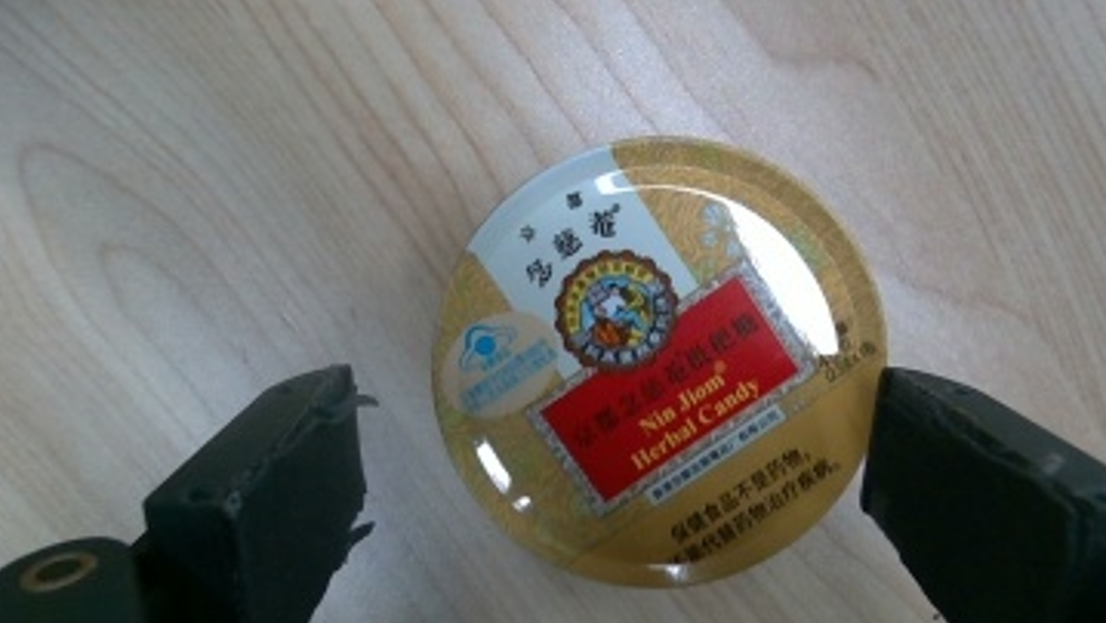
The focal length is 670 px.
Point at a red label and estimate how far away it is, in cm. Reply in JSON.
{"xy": [636, 417], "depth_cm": 10.3}
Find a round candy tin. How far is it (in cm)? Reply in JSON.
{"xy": [663, 350], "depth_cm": 10.1}
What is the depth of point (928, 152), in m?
0.12
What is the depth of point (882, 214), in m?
0.12
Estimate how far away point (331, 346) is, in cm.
12.4
